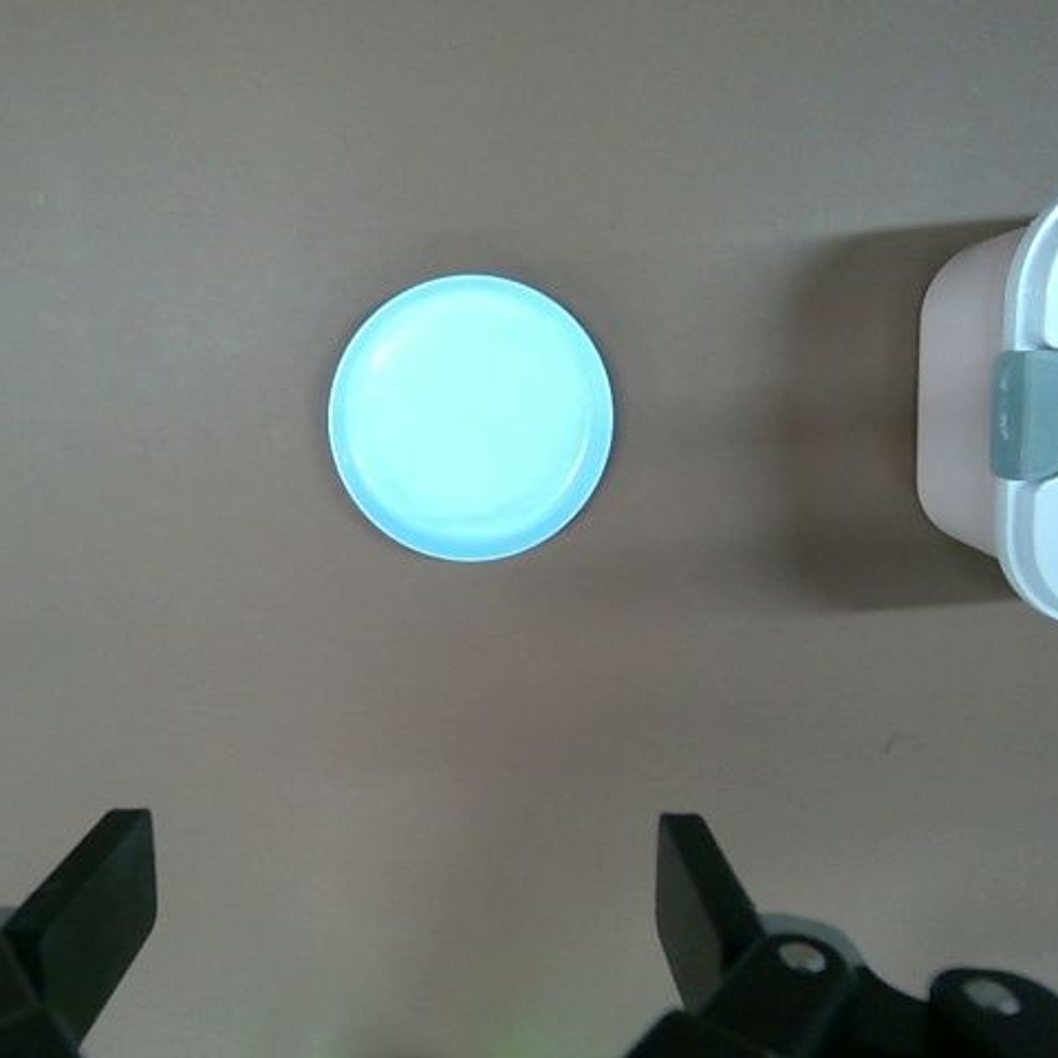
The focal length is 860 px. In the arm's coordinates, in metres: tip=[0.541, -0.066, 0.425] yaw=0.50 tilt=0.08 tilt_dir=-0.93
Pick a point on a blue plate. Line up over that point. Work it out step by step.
Blue plate: at (468, 397)
Where the gripper would land: (436, 525)
Offset right in the picture ≈ 0.023 m
Offset up in the picture ≈ 0.086 m
Picture right, in the arm's axes = (cos(yaw), sin(yaw)) = (cos(0.50), sin(0.50)) = (0.878, 0.479)
Picture up, in the arm's axes = (-sin(yaw), cos(yaw)) = (-0.479, 0.878)
Move = offset right × picture right + offset up × picture up = 0.023 × (0.878, 0.479) + 0.086 × (-0.479, 0.878) = (-0.021, 0.087) m
Target = tip + move = (0.541, -0.066) + (-0.021, 0.087) = (0.520, 0.021) m
Distance to move = √((-0.021)² + 0.087²) = 0.089 m
Lined up to begin with (within 0.02 m)? 0.089 ≥ 0.02, so no
